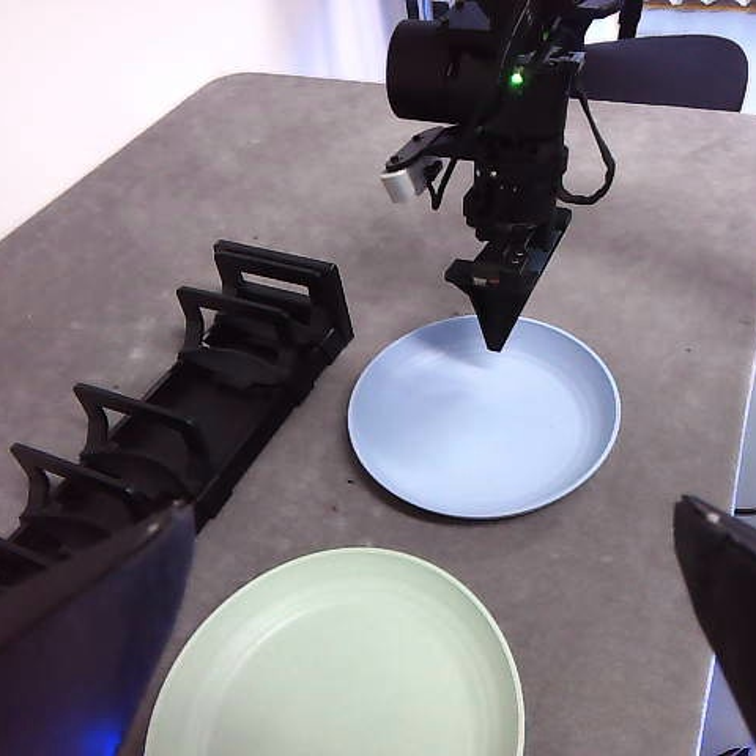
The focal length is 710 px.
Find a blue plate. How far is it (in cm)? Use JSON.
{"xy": [471, 432], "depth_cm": 53.8}
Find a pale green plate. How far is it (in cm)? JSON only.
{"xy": [352, 652], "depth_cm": 42.6}
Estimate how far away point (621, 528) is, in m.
0.469
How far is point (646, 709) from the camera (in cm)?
39.0
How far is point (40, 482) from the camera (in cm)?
48.3
